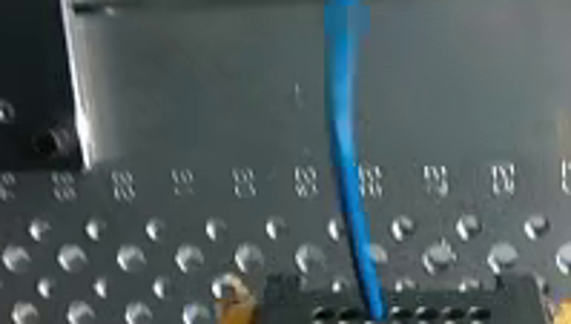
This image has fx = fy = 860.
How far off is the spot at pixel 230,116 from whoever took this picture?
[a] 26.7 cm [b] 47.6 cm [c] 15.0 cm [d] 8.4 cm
[a] 26.7 cm
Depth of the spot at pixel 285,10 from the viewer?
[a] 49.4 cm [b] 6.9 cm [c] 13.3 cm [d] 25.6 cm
[d] 25.6 cm
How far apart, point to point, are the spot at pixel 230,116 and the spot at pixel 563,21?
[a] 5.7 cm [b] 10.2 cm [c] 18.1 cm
[b] 10.2 cm
